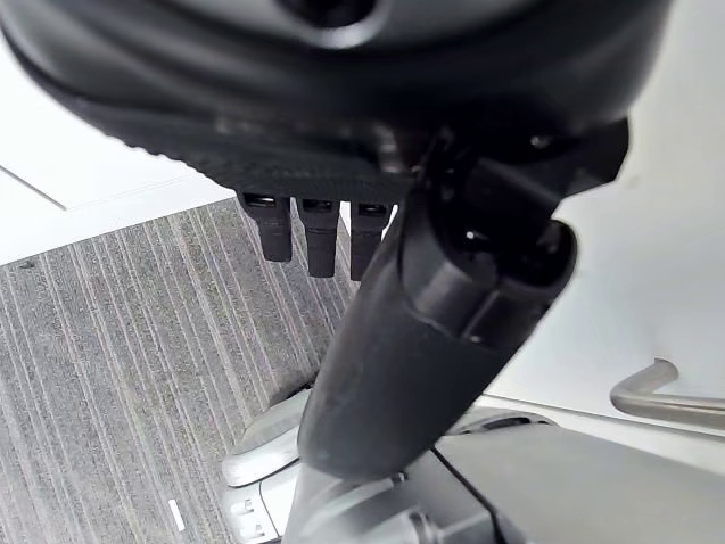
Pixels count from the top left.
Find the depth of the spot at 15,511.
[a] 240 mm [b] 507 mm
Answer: [b] 507 mm
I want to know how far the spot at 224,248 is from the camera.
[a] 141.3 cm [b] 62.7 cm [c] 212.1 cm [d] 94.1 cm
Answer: [b] 62.7 cm
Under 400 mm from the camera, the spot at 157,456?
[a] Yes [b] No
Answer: [b] No
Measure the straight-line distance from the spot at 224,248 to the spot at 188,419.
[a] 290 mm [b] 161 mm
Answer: [a] 290 mm
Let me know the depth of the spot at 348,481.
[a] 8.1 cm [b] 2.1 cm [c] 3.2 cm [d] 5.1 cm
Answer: [a] 8.1 cm
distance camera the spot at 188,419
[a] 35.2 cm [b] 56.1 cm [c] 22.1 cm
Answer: [b] 56.1 cm
